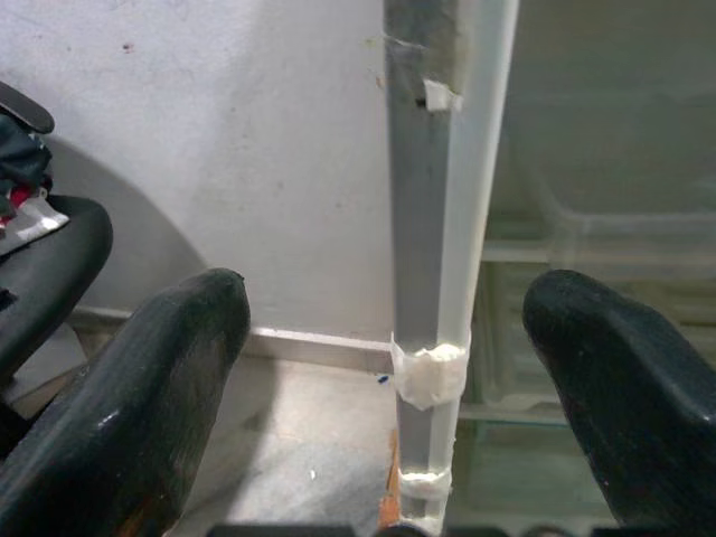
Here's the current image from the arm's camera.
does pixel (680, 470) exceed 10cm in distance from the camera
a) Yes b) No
b

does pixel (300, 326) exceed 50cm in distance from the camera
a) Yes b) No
a

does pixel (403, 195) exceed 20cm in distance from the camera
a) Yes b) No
b

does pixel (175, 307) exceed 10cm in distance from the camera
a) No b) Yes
a

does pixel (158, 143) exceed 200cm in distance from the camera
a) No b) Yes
a

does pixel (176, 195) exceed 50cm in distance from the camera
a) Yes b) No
a

